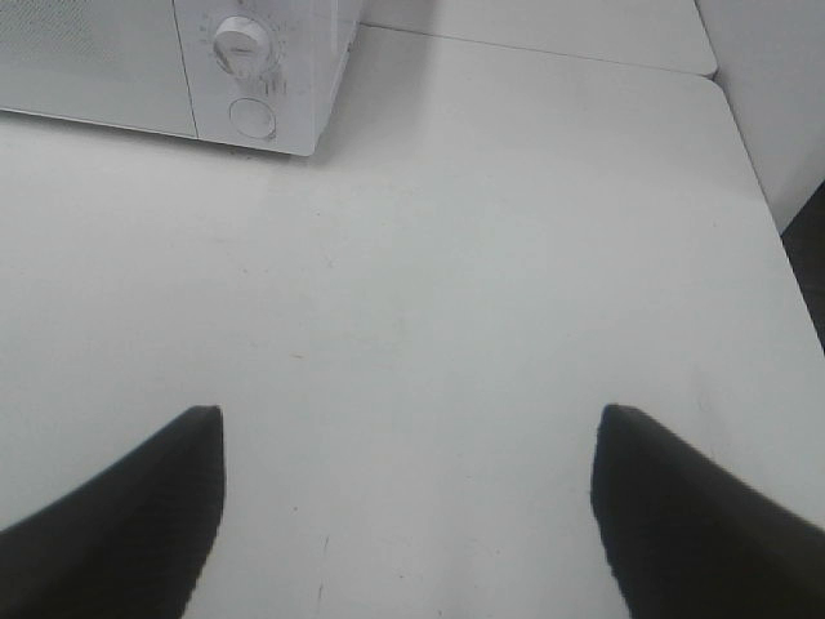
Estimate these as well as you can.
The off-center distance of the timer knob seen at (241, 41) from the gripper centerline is 10.5 cm to the left.
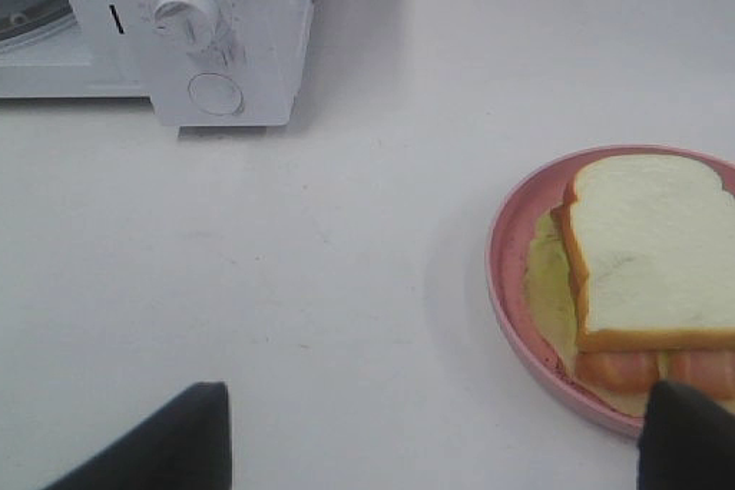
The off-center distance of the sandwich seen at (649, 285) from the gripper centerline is 11.7 cm to the right.
